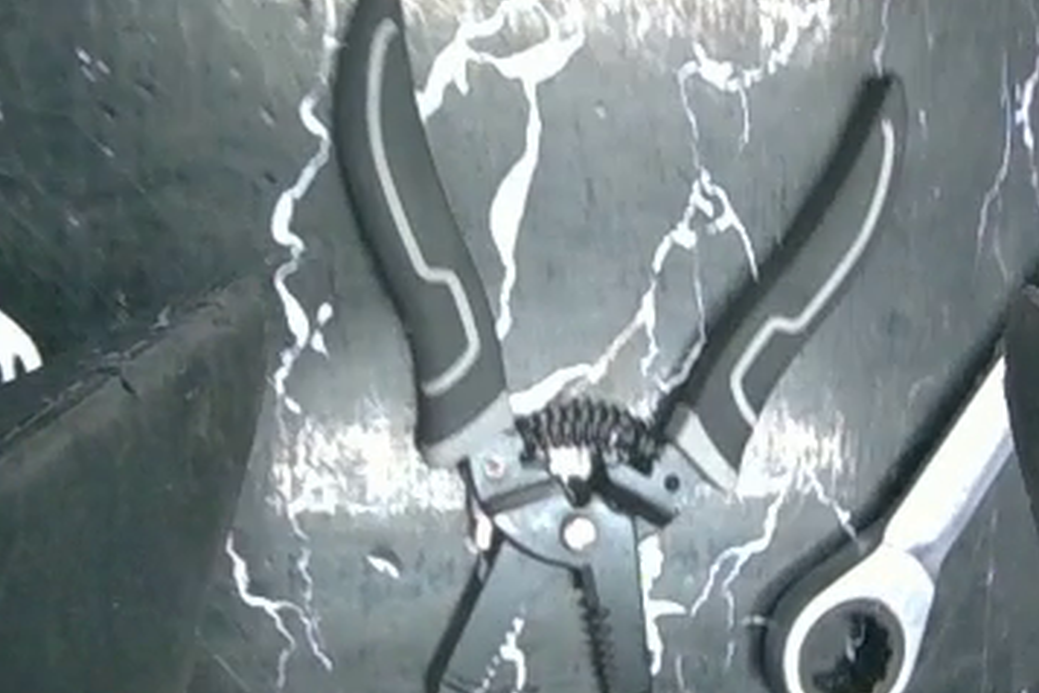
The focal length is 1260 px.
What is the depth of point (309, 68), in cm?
26.4
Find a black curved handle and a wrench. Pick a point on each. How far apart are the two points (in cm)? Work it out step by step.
Black curved handle: at (376, 126), depth ~ 26.0 cm
Wrench: at (857, 604), depth ~ 29.6 cm
Difference in the image plane ~ 15.3 cm
Depth difference = 29.6 - 26.0 = 3.6 cm
Total distance = sqrt(difference in the image plane**2 + depth difference**2) = sqrt(15.3**2 + 3.6**2) = 15.7 cm
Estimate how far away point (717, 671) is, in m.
0.296
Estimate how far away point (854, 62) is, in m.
0.305
